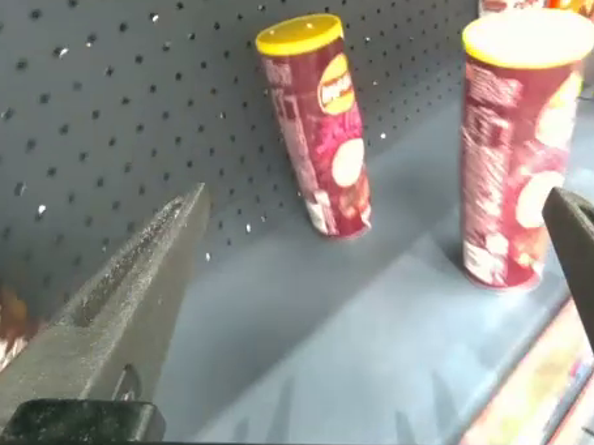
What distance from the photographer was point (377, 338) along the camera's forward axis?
341 mm

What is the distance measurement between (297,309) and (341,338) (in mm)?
53

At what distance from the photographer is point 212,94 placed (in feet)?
1.320

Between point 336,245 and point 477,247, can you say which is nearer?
point 477,247

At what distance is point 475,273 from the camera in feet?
1.164

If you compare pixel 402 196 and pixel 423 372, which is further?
pixel 402 196

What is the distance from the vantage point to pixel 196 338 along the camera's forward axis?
38.5 centimetres

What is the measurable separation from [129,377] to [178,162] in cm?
33.5

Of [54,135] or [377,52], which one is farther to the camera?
[377,52]

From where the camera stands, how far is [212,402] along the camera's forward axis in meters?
0.330

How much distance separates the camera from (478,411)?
0.919 ft

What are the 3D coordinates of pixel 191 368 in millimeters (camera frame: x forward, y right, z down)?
(360, -86, 121)

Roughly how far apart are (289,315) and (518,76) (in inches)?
10.16

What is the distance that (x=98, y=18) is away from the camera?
0.323 metres

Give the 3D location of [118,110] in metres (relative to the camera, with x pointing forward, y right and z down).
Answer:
(0.355, -0.141, -0.089)

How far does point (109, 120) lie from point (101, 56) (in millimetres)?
48

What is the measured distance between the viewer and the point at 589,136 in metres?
0.517

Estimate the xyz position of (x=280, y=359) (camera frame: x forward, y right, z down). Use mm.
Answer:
(345, -13, 110)

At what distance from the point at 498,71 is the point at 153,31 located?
0.859 feet

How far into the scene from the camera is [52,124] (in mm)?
332

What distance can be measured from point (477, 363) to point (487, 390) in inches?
0.85
